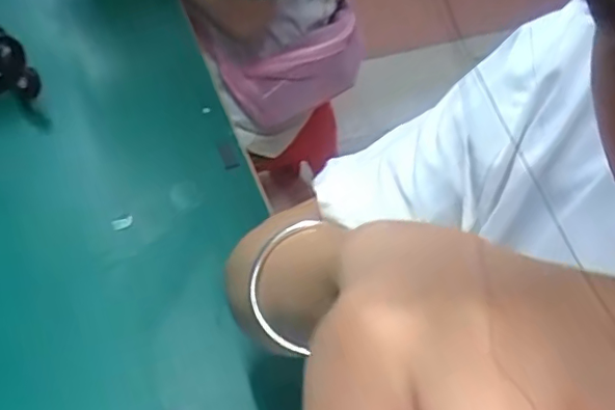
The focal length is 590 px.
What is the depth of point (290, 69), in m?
0.789
